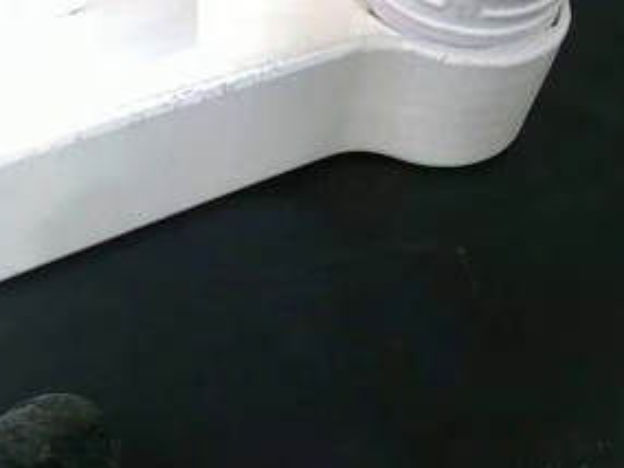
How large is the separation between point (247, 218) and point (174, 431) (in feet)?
0.199

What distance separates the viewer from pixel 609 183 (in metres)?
0.250

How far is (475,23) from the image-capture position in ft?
0.686

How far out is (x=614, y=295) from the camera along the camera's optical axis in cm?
22.4

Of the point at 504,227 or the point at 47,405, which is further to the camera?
the point at 504,227

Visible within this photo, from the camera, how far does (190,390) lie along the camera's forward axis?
0.195 m

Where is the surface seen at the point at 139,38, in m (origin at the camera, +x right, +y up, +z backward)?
(-0.037, 0.042, -0.202)

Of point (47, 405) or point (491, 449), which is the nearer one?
point (47, 405)

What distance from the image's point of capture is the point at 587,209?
243mm

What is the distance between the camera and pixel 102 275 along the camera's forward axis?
21.2cm

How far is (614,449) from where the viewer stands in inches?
7.80

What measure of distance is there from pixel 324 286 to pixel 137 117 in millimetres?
58

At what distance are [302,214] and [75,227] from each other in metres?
0.055

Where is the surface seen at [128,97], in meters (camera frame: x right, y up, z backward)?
(-0.039, 0.029, -0.197)

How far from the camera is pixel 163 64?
20.2 centimetres

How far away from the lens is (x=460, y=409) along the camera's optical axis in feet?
0.652

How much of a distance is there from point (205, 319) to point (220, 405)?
2.2 cm

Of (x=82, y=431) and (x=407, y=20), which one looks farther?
(x=407, y=20)

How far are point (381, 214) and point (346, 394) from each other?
0.177 feet

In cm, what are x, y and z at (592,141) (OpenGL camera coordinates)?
(8.1, 2.6, -26.1)

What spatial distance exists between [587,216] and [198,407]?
0.385 ft
